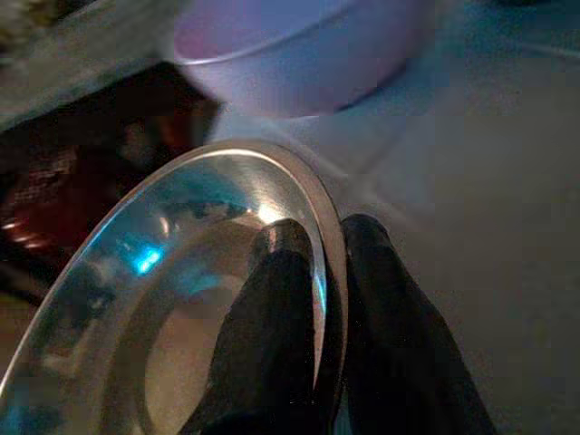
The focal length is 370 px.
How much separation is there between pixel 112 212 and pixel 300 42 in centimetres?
11.5

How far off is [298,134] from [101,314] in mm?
133

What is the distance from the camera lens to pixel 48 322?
0.161m

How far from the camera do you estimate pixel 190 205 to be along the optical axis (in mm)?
158

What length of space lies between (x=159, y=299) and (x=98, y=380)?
3.9 cm

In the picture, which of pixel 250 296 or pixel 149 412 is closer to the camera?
pixel 250 296

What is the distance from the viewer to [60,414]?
0.140 m

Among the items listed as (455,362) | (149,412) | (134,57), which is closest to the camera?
(455,362)

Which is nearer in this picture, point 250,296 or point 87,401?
point 250,296

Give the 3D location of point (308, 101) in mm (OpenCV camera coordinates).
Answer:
(8, -53, 169)

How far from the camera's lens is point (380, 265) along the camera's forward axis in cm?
7.0

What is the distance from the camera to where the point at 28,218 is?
84.7 cm

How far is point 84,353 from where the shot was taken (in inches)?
6.05

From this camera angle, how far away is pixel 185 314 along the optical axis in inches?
6.08

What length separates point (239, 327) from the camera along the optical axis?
0.208ft

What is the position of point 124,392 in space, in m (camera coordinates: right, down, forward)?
(-0.068, 0.072, 0.148)

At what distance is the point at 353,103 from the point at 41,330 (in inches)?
7.21

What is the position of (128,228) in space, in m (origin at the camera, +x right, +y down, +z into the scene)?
(-0.075, 0.006, 0.166)

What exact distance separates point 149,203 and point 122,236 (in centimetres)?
2.1

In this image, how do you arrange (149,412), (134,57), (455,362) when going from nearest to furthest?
1. (455,362)
2. (149,412)
3. (134,57)

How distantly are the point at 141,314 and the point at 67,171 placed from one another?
0.868 metres

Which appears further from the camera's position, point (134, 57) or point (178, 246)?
point (134, 57)

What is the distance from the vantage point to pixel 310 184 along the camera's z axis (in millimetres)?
97
